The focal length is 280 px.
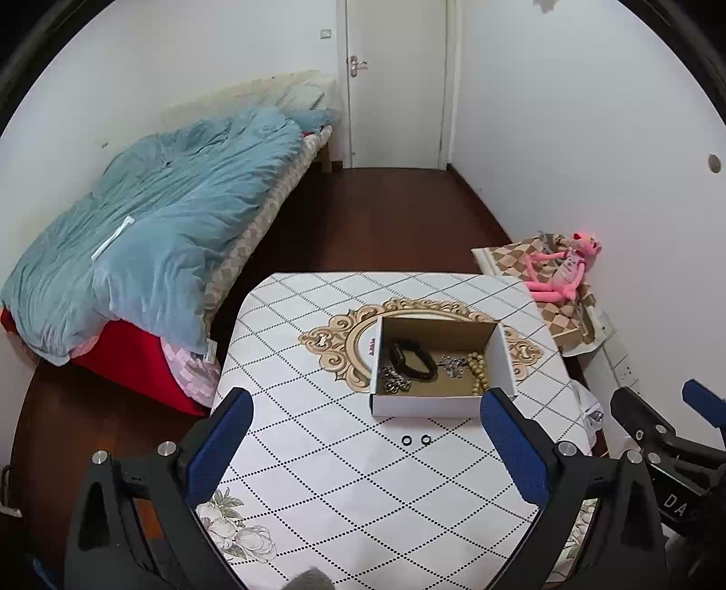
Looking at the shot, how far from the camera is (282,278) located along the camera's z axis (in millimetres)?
553

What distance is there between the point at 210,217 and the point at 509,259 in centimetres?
96.8

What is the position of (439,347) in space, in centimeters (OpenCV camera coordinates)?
(11.5, 6.0, 41.8)

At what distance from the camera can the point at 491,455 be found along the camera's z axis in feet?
1.004

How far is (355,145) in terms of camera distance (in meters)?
2.117

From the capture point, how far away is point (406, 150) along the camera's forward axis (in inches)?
84.50

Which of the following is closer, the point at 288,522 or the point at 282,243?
the point at 288,522

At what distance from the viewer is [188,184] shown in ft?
2.322

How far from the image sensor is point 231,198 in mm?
624

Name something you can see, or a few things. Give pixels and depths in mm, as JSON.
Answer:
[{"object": "white door", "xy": [395, 82], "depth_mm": 1673}, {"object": "rumpled blue duvet", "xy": [173, 218], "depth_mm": 456}, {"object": "low bed", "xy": [150, 254], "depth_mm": 393}, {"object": "table", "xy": [318, 454], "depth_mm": 319}]

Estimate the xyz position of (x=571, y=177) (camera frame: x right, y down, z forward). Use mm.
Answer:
(768, -486, 742)

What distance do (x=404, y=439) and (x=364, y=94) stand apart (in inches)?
93.27

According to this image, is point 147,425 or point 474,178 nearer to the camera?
point 147,425

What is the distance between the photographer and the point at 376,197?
1839 millimetres

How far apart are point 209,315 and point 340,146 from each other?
2.104 m

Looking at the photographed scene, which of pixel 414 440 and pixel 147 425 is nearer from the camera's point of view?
pixel 414 440

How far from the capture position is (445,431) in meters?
0.337

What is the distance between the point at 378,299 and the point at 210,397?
1.362ft
